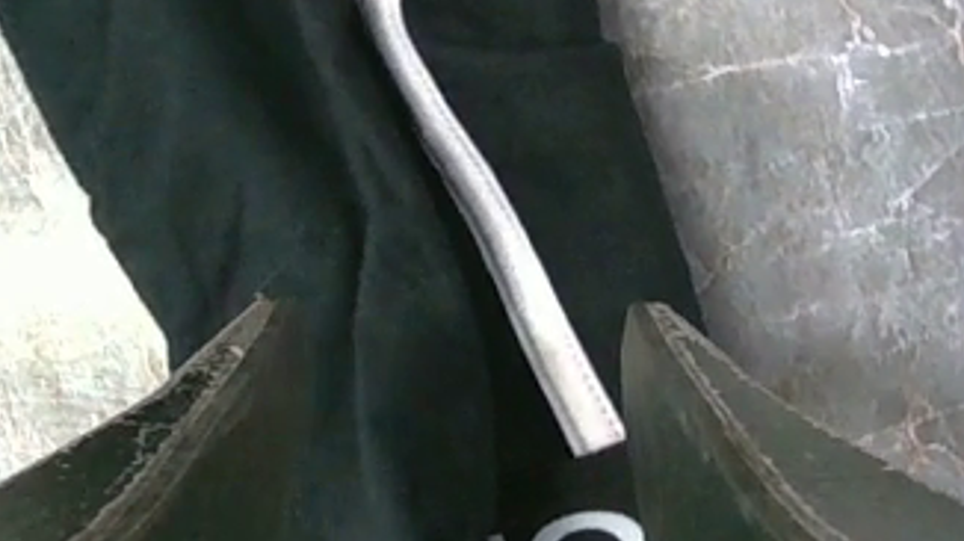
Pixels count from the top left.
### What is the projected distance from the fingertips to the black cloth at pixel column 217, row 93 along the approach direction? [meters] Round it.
0.06 metres

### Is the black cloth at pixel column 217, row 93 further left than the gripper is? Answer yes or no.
Yes

